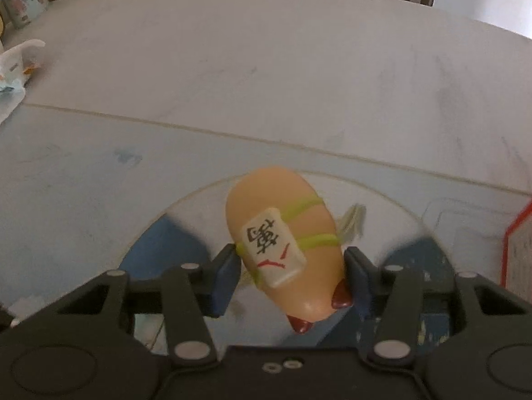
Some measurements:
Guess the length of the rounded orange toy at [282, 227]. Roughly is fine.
7 centimetres.
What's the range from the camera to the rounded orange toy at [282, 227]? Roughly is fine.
12 centimetres.
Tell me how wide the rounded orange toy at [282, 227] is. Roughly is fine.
4 centimetres.
